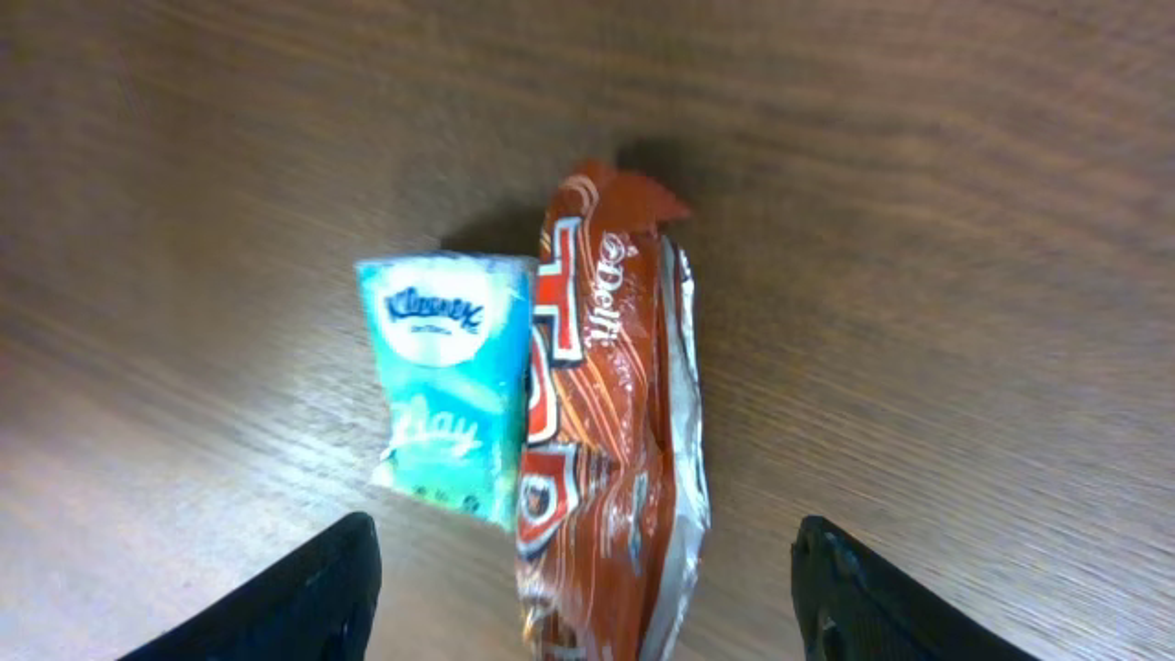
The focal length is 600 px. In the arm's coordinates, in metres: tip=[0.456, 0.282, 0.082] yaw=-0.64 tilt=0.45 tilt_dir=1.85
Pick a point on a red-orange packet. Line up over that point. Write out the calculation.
Red-orange packet: pixel (614, 504)
Spot straight below the gripper: (663, 439)
Offset right in the image ≈ -0.010 m
Offset up in the image ≈ -0.016 m
Image right, in the arm's axes = (cos(yaw), sin(yaw)) = (cos(-0.64), sin(-0.64)) = (0.802, -0.597)
Image up, in the arm's axes = (-sin(yaw), cos(yaw)) = (0.597, 0.802)
Move = offset right * image right + offset up * image up = -0.010 * (0.802, -0.597) + (-0.016) * (0.597, 0.802) = (-0.018, -0.007) m
New position = tip + move = (0.456, 0.282) + (-0.018, -0.007) = (0.438, 0.275) m
Distance to move = sqrt((-0.018)^2 + (-0.007)^2) = 0.019 m
Lined up already (within 0.02 m)? 0.019 < 0.02, so yes
